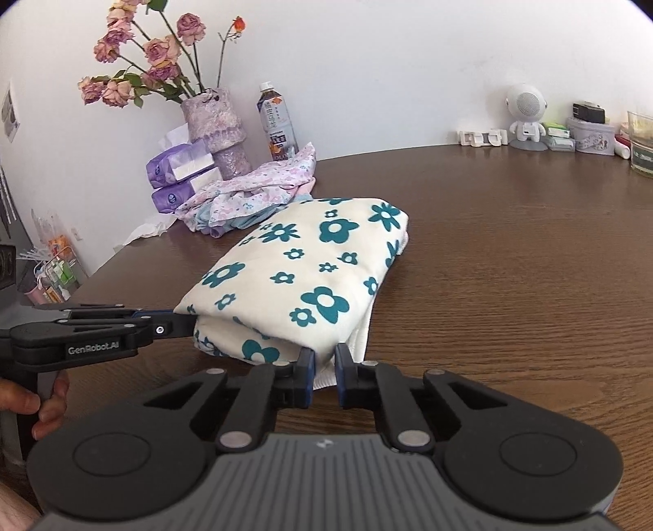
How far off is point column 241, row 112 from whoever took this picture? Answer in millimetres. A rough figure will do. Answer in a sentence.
The camera is 660 mm from point column 241, row 112.
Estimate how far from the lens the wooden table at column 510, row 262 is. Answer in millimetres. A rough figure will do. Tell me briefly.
About 225 mm.
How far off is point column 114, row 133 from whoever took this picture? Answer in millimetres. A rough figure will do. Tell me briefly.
Estimated at 822 mm.
